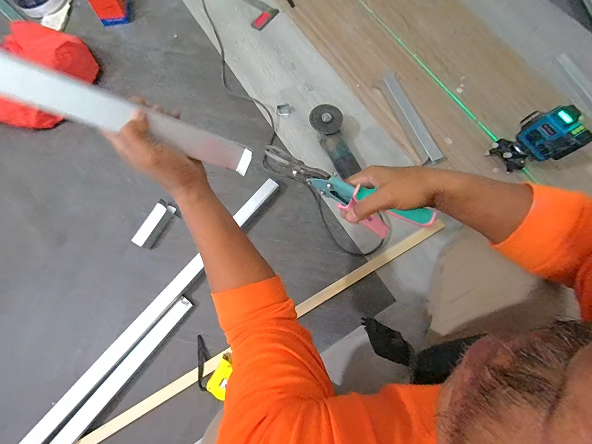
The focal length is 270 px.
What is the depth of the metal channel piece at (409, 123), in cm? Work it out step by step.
Endpoints: (382, 73), (436, 163)
Physical span ≈ 33.8 cm
Span in pixels = √((436 − 382)² + (163 − 73)²) = 105 px
Depth = focal length × physical span ÷ span in pixels = 270 × 33.8 ÷ 105 = 86.9 cm
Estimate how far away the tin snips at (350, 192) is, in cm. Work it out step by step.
Endpoints: (264, 153), (434, 221)
Physical span ≈ 26.8 cm
Span in pixels = √((434 − 264)² + (221 − 153)²) = 183 px
Depth = focal length × physical span ÷ span in pixels = 270 × 26.8 ÷ 183 = 39.5 cm
